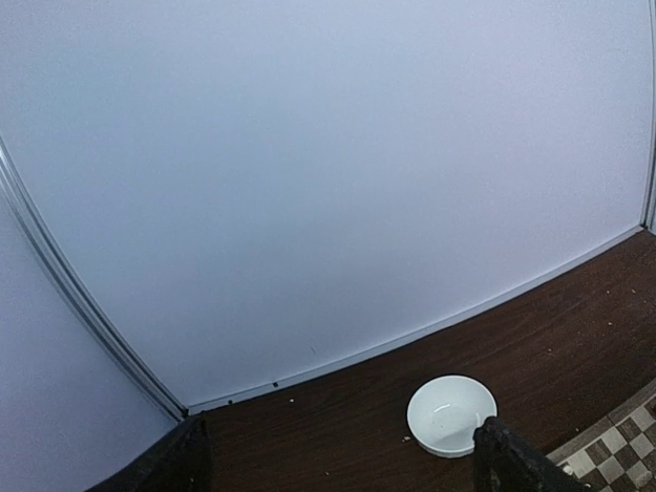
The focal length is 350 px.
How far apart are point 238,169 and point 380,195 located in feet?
0.659

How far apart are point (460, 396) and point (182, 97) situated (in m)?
0.539

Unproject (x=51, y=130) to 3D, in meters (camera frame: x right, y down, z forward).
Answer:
(-0.366, -0.155, 0.355)

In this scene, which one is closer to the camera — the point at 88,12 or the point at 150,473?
the point at 150,473

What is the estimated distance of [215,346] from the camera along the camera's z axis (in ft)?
1.869

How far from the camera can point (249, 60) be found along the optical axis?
15.01 inches

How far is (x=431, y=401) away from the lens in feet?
1.473

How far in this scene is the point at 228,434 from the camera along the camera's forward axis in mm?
538

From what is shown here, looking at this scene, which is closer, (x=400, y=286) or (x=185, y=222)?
(x=185, y=222)

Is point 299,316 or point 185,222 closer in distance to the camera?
point 185,222

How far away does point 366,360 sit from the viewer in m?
0.607

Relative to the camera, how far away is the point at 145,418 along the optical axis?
20.57 inches

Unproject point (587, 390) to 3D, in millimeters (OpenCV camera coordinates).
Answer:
(391, 217, 403)

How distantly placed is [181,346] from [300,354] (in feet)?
0.698

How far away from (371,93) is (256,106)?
0.147m

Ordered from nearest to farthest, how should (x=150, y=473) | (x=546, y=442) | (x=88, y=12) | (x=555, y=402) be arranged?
(x=150, y=473) < (x=88, y=12) < (x=546, y=442) < (x=555, y=402)

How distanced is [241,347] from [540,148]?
0.617 metres

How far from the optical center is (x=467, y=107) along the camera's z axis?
1.511 feet

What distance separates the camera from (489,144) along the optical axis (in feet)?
1.621

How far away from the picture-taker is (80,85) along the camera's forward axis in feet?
1.122

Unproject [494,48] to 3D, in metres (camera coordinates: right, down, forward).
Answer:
(0.240, -0.290, 0.423)

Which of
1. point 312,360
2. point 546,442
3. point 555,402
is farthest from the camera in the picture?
point 312,360

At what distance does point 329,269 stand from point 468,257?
0.249 meters
